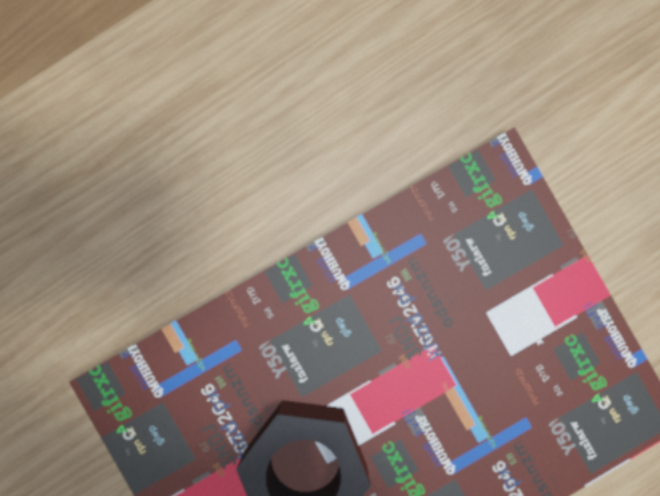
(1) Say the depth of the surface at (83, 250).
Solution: around 23.6 cm
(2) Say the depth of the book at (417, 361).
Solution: around 22.5 cm
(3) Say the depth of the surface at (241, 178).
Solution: around 23.6 cm
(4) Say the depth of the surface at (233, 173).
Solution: around 23.6 cm
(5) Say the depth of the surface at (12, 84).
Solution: around 23.6 cm
